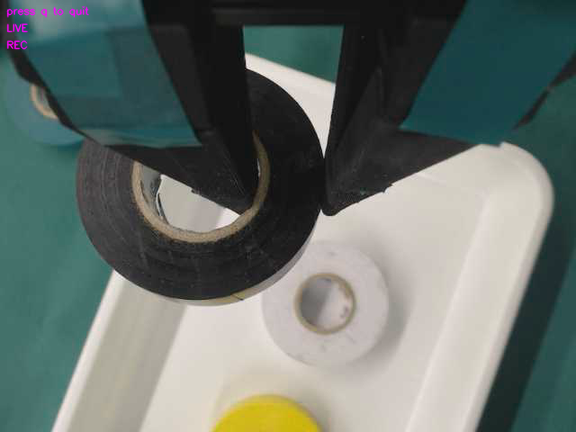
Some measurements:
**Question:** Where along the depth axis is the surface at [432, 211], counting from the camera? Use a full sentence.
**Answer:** Judging by eye, the surface at [432, 211] is 0.364 m from the camera.

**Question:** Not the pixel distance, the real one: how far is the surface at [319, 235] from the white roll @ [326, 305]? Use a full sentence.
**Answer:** From the surface at [319, 235] to the white roll @ [326, 305] it is 0.045 m.

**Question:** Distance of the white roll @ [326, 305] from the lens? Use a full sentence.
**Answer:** The camera sees the white roll @ [326, 305] at a depth of 0.352 m.

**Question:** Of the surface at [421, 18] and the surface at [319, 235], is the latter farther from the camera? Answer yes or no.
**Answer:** Yes.

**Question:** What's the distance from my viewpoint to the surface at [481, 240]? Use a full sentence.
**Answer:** Seen from the camera, the surface at [481, 240] lies at a depth of 0.357 m.

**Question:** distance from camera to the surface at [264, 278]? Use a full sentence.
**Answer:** Looking through the camera, the surface at [264, 278] is about 0.145 m away.

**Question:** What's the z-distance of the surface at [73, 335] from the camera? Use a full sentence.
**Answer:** The depth of the surface at [73, 335] is 0.365 m.

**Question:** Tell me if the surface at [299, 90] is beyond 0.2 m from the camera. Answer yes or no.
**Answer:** Yes.

